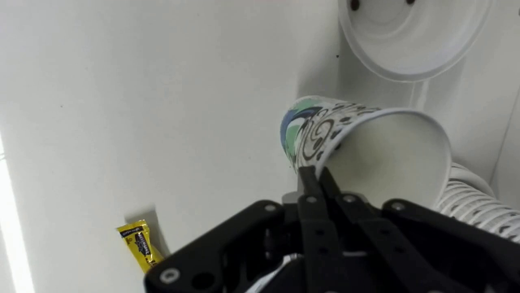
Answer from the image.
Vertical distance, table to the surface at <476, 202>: 7 cm
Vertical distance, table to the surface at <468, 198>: 6 cm
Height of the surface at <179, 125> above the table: 0 cm
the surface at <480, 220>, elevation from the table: 9 cm
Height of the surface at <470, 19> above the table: 4 cm
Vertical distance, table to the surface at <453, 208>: 6 cm
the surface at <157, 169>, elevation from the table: 0 cm
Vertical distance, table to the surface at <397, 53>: 2 cm
